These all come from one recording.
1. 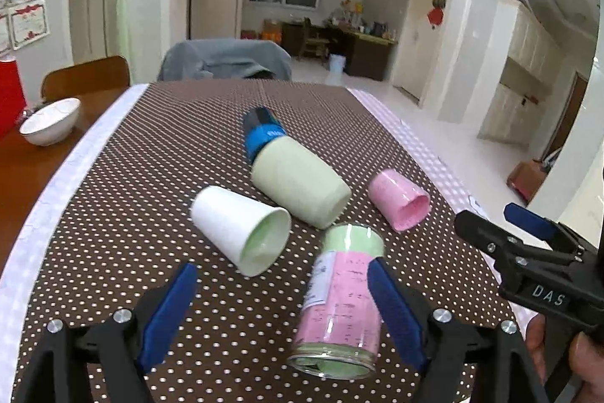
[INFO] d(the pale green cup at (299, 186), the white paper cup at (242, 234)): 94 mm.
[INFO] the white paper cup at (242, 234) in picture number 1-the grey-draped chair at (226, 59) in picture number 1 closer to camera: The white paper cup.
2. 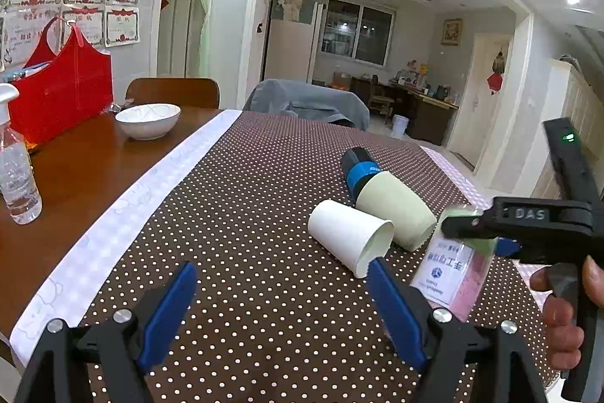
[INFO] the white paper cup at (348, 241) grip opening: 60 mm.
